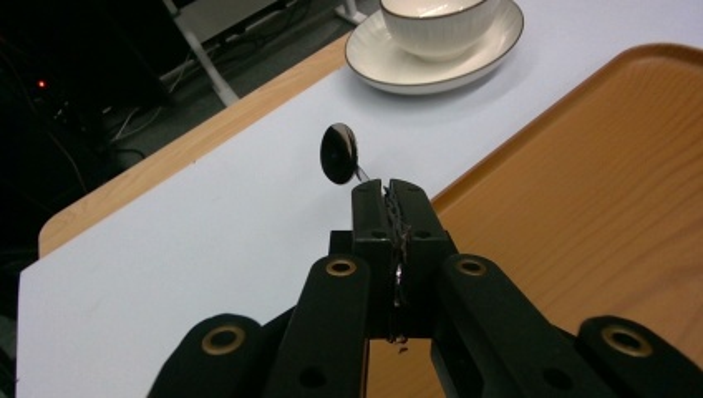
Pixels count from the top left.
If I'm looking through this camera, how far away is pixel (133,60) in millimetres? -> I'd say 1382 mm.
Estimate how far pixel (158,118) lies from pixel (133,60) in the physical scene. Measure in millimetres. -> Somewhere around 414 mm.
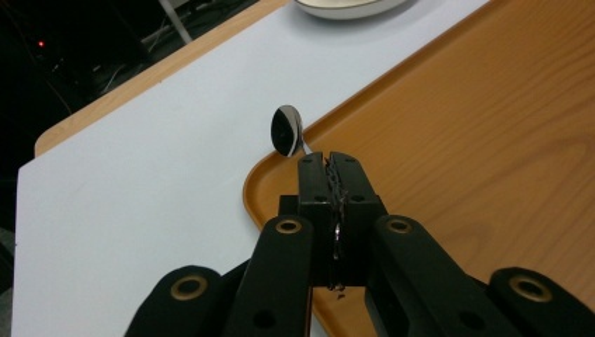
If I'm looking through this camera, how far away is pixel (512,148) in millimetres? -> I'd say 211 mm.
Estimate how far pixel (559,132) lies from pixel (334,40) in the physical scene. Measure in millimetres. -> Somewhere around 230 mm.
